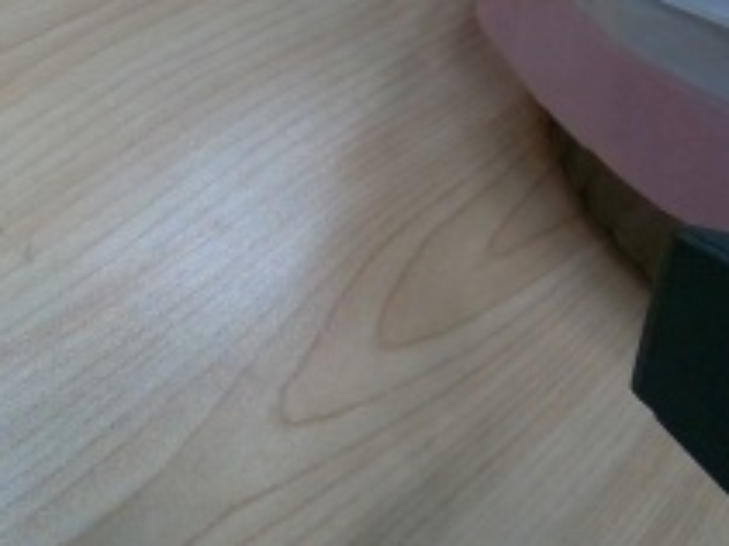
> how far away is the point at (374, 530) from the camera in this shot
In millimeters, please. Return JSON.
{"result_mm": 138}
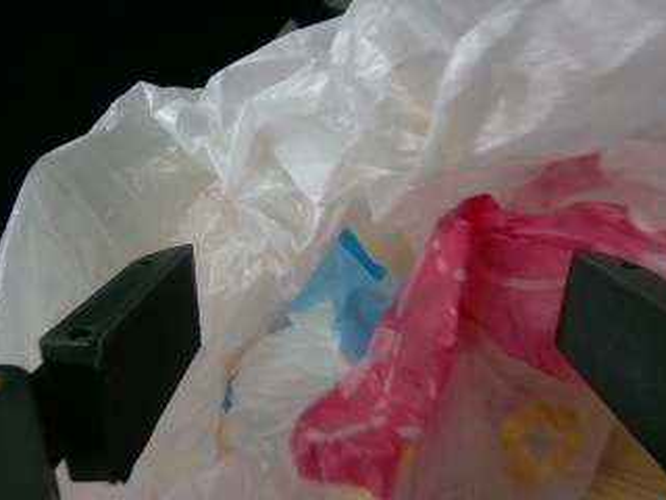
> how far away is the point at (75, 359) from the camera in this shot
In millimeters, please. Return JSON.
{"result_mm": 65}
